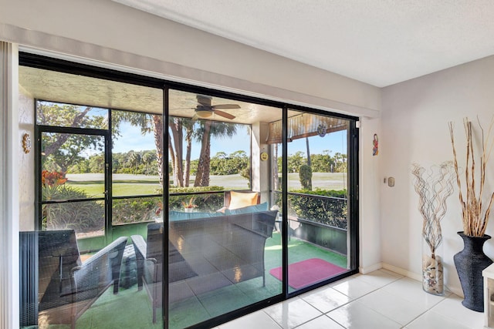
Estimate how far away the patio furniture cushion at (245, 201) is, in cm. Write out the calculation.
Endpoints: (229, 200), (259, 201)
Actual size ≈ 31.8 cm
Size in the image = √((259 - 229)² + (201 - 200)²) = 30 px
Focal length ≈ 220 px
Distance = focal length · actual size / size in the image = 220 · 31.8 / 30 = 233.2 cm
